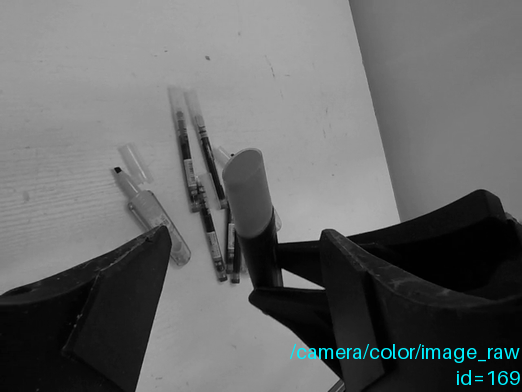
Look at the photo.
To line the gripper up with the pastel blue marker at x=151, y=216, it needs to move 0.10 m to the left.
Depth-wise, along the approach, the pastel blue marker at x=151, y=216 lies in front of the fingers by 0.10 m.
